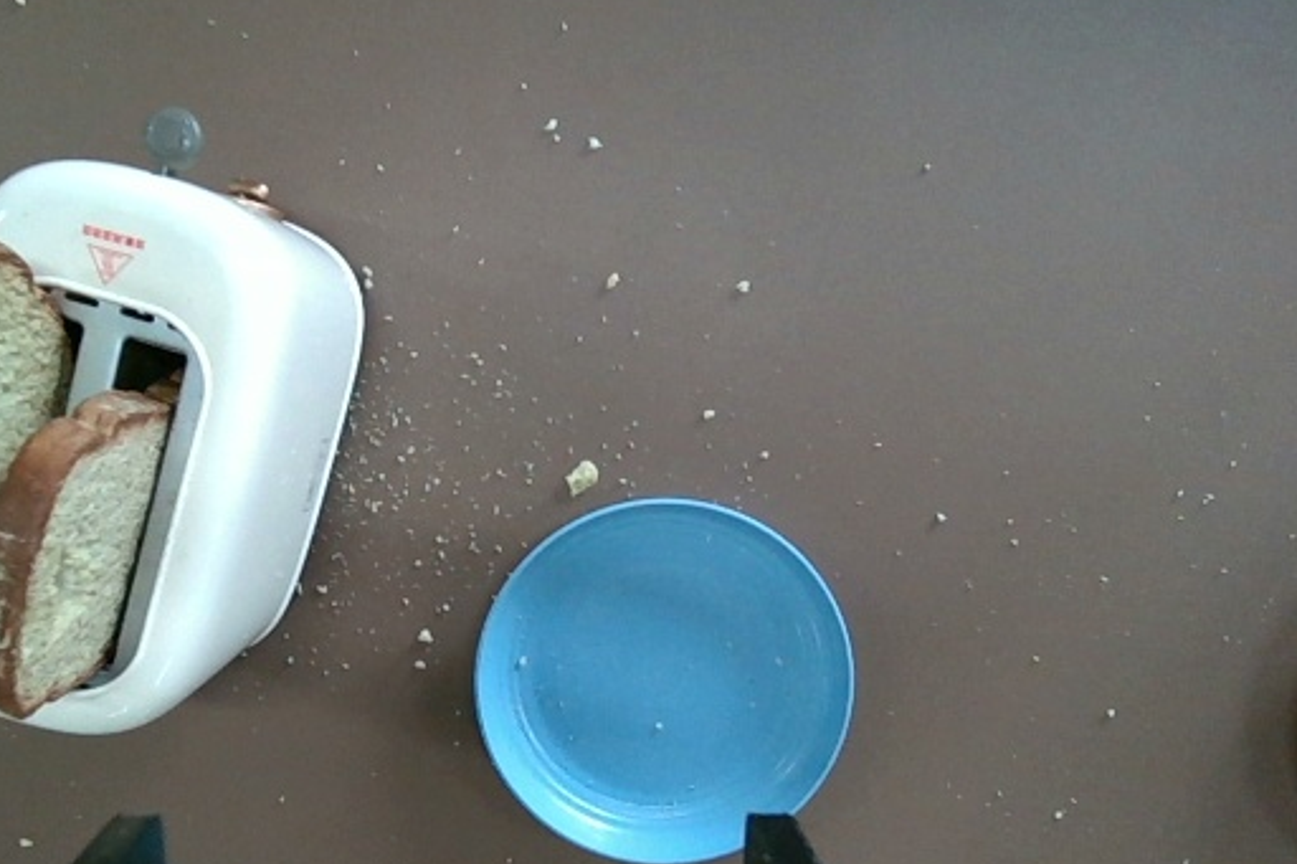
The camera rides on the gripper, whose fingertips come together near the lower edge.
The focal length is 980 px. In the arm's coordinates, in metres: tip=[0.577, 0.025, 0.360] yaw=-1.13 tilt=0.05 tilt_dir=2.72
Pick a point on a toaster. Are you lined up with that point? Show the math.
Toaster: pixel (170, 277)
Where the gripper would land: (531, 497)
Error right in the picture ≈ -0.126 m
Error up in the picture ≈ 0.108 m
Picture right, in the arm's axes = (cos(yaw), sin(yaw)) = (cos(-1.13), sin(-1.13)) = (0.427, -0.904)
Picture up, in the arm's axes = (-sin(yaw), cos(yaw)) = (0.904, 0.427)
Move = error right · picture right + error up · picture up = -0.126 · (0.427, -0.904) + 0.108 · (0.904, 0.427) = (0.044, 0.160) m
Goal = tip + move = (0.577, 0.025) + (0.044, 0.160) = (0.621, 0.185) m
Distance to move = √(0.044² + 0.160²) = 0.166 m
Lined up (within 0.02 m)? 0.166 ≥ 0.02, so no
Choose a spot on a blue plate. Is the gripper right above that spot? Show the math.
Blue plate: pixel (667, 667)
Where the gripper would land: (531, 497)
Error right in the picture ≈ 0.071 m
Error up in the picture ≈ -0.092 m
Picture right, in the arm's axes = (cos(yaw), sin(yaw)) = (cos(-1.13), sin(-1.13)) = (0.427, -0.904)
Picture up, in the arm's axes = (-sin(yaw), cos(yaw)) = (0.904, 0.427)
Move = error right · picture right + error up · picture up = 0.071 · (0.427, -0.904) + (-0.092) · (0.904, 0.427) = (-0.053, -0.103) m
Goal = tip + move = (0.577, 0.025) + (-0.053, -0.103) = (0.524, -0.078) m
Distance to move = √((-0.053)² + (-0.103)²) = 0.116 m
Lined up (within 0.02 m)? 0.116 ≥ 0.02, so no
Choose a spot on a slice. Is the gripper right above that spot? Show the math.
Slice: pixel (64, 530)
Where the gripper would land: (531, 497)
Error right in the picture ≈ -0.141 m
Error up in the picture ≈ 0.026 m (measured parallel to the ground, though from here the point appears below the landing spot)
Picture right, in the arm's axes = (cos(yaw), sin(yaw)) = (cos(-1.13), sin(-1.13)) = (0.427, -0.904)
Picture up, in the arm's axes = (-sin(yaw), cos(yaw)) = (0.904, 0.427)
Move = error right · picture right + error up · picture up = -0.141 · (0.427, -0.904) + 0.026 · (0.904, 0.427) = (-0.037, 0.139) m
Goal = tip + move = (0.577, 0.025) + (-0.037, 0.139) = (0.540, 0.164) m
Distance to move = √((-0.037)² + 0.139²) = 0.144 m
Lined up (within 0.02 m)? 0.144 ≥ 0.02, so no
